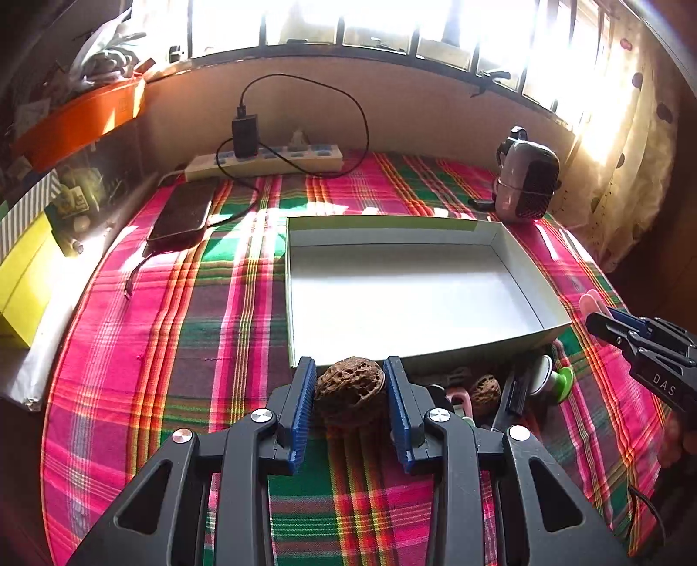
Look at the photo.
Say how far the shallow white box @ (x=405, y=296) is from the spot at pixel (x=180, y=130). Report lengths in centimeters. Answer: around 50.9cm
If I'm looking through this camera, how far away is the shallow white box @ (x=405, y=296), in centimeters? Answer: around 22.6cm
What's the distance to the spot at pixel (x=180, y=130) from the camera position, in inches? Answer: around 14.5in
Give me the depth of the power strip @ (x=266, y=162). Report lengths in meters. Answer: around 0.357m
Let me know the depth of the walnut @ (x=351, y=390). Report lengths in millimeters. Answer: around 99mm
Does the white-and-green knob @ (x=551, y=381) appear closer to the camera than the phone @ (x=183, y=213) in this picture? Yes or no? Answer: yes
